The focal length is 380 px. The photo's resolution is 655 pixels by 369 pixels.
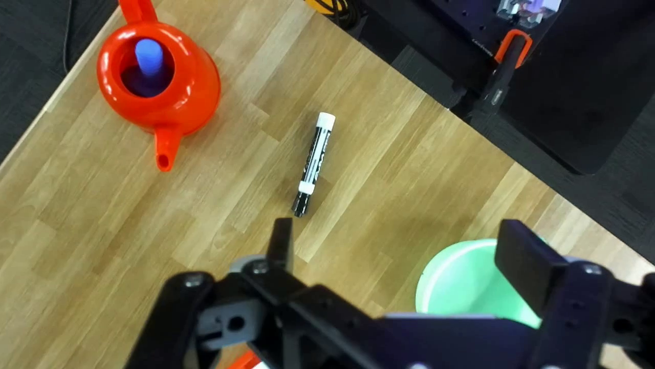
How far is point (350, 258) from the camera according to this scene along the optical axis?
44.6 cm

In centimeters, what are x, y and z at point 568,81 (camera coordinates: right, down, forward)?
(28.7, -12.4, 44.7)

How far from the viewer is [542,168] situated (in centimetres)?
123.6

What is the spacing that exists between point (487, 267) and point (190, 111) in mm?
380

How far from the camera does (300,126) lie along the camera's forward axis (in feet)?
1.44

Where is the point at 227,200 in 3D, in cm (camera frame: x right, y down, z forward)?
(-11.6, 1.6, 43.6)

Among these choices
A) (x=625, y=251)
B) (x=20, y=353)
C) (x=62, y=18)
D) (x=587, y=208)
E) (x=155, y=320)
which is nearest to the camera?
(x=155, y=320)

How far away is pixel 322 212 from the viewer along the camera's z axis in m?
0.44

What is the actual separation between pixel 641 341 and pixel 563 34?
0.44 m

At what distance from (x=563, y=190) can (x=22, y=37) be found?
5.747 ft

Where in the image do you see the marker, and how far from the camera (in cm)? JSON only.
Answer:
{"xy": [312, 162], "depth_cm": 42.1}

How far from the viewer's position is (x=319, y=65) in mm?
438

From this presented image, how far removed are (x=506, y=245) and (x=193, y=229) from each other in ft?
1.19

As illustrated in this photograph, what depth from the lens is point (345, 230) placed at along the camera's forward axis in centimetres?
44.5

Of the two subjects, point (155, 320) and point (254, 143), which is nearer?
point (155, 320)

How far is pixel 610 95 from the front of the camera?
451mm

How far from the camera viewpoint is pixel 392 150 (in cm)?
44.7

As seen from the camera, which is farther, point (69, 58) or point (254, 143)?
point (69, 58)
